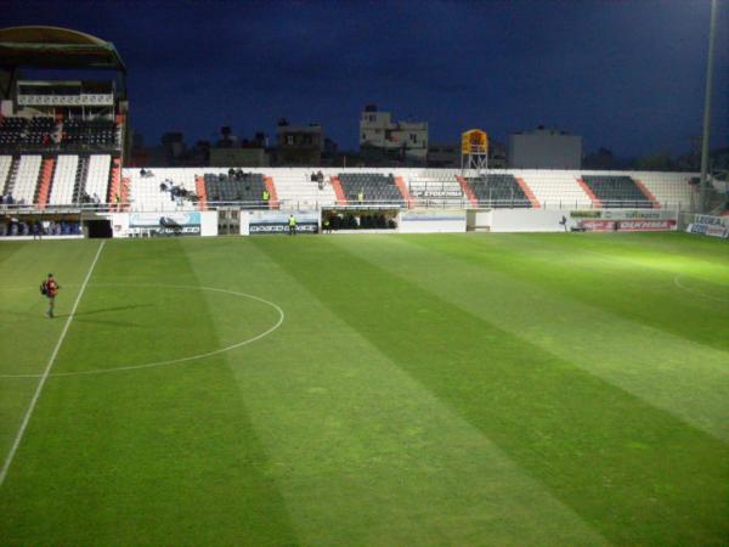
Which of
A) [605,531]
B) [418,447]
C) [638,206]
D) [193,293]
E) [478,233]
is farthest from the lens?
[638,206]

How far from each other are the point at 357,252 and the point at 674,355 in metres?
20.4

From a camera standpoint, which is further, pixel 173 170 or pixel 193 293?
pixel 173 170

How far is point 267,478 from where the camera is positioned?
33.6ft

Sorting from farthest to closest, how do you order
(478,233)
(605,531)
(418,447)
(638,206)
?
(638,206)
(478,233)
(418,447)
(605,531)

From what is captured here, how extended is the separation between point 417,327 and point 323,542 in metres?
11.0

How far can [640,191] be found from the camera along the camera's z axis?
5628 centimetres

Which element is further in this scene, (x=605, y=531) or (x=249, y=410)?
(x=249, y=410)

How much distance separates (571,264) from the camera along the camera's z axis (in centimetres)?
3188

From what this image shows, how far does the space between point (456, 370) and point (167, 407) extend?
19.4 ft

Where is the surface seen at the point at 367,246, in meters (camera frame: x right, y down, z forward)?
(0.16, -1.42, 38.34)

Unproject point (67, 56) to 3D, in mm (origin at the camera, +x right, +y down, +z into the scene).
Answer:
(-20489, -14958, 51062)

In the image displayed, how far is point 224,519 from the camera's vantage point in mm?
9078

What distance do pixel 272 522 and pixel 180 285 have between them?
1744 cm

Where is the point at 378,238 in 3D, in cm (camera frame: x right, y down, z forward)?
(80, -197, 4216)

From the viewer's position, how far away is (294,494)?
981cm

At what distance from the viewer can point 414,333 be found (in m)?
18.7

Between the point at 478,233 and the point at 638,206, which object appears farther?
the point at 638,206

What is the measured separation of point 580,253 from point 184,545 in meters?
30.4

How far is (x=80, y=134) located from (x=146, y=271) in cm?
2793

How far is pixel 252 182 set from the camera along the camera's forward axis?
166ft

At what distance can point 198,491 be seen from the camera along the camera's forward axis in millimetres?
9828

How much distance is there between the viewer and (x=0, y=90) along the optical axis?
53.7 metres
